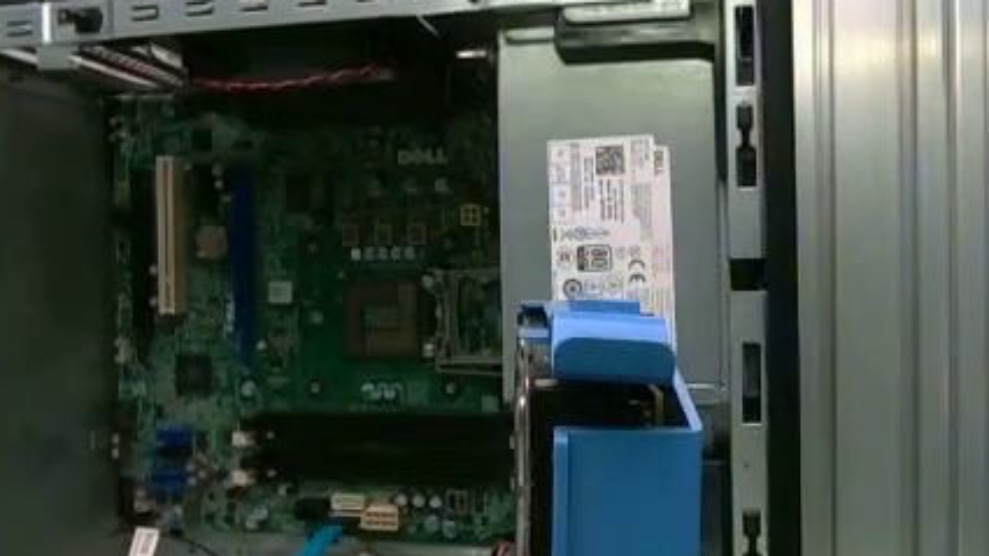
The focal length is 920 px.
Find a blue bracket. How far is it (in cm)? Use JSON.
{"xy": [629, 485], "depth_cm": 12.3}
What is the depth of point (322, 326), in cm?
48.7
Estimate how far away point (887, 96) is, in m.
0.46
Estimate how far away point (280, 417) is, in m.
0.49
